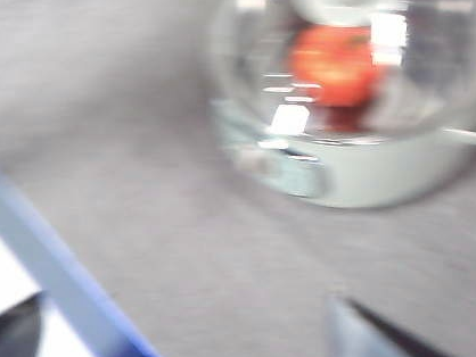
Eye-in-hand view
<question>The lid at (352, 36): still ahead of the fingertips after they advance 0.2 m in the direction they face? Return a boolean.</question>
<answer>True</answer>
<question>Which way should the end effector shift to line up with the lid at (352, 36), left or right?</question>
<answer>Right</answer>
